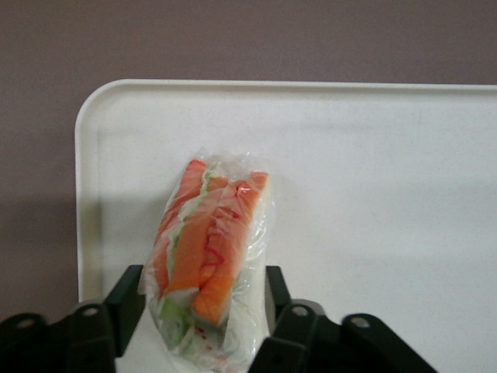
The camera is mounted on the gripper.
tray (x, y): <379, 180>
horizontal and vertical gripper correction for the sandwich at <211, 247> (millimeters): right by 4; up by 27
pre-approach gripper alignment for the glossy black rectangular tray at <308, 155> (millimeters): glossy black rectangular tray not visible
